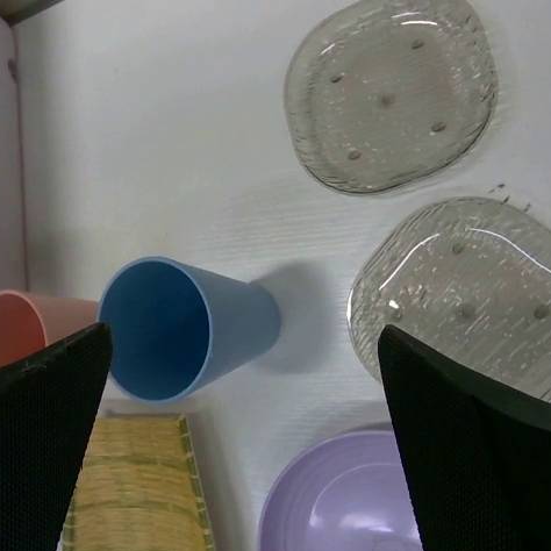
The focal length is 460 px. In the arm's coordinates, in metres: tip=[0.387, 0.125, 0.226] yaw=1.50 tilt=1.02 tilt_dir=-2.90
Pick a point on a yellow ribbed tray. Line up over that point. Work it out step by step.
Yellow ribbed tray: pixel (138, 502)
Going straight down, the gripper lands at: (382, 322)
Gap right in the image ≈ -0.218 m
Gap up in the image ≈ -0.165 m
Image right, in the arm's axes = (cos(yaw), sin(yaw)) = (cos(1.50), sin(1.50)) = (0.071, 0.997)
Image up, in the arm's axes = (-sin(yaw), cos(yaw)) = (-0.997, 0.071)
Move = gap right × image right + gap up × image up = -0.218 × (0.071, 0.997) + (-0.165) × (-0.997, 0.071) = (0.149, -0.229) m
New position = tip + move = (0.387, 0.125) + (0.149, -0.229) = (0.536, -0.104) m
Distance to move = √(0.149² + (-0.229)²) = 0.273 m
Already lined up (within 0.02 m)? 0.273 ≥ 0.02, so no
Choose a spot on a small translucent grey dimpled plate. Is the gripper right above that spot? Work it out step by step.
Small translucent grey dimpled plate: pixel (392, 81)
Going straight down, the gripper lands at: (382, 322)
Gap right in the image ≈ 0.011 m
Gap up in the image ≈ 0.178 m
Image right, in the arm's axes = (cos(yaw), sin(yaw)) = (cos(1.50), sin(1.50)) = (0.071, 0.997)
Image up, in the arm's axes = (-sin(yaw), cos(yaw)) = (-0.997, 0.071)
Move = gap right × image right + gap up × image up = 0.011 × (0.071, 0.997) + 0.178 × (-0.997, 0.071) = (-0.177, 0.024) m
New position = tip + move = (0.387, 0.125) + (-0.177, 0.024) = (0.210, 0.149) m
Distance to move = √((-0.177)² + 0.024²) = 0.179 m
Lined up (within 0.02 m)? 0.179 ≥ 0.02, so no
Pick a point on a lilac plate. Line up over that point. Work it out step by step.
Lilac plate: pixel (340, 502)
Going straight down, the gripper lands at: (382, 322)
Gap right in the image ≈ -0.033 m
Gap up in the image ≈ -0.133 m
Image right, in the arm's axes = (cos(yaw), sin(yaw)) = (cos(1.50), sin(1.50)) = (0.071, 0.997)
Image up, in the arm's axes = (-sin(yaw), cos(yaw)) = (-0.997, 0.071)
Move = gap right × image right + gap up × image up = -0.033 × (0.071, 0.997) + (-0.133) × (-0.997, 0.071) = (0.130, -0.042) m
New position = tip + move = (0.387, 0.125) + (0.130, -0.042) = (0.517, 0.083) m
Distance to move = √(0.130² + (-0.042)²) = 0.137 m
Already lined up (within 0.02 m)? 0.137 ≥ 0.02, so no
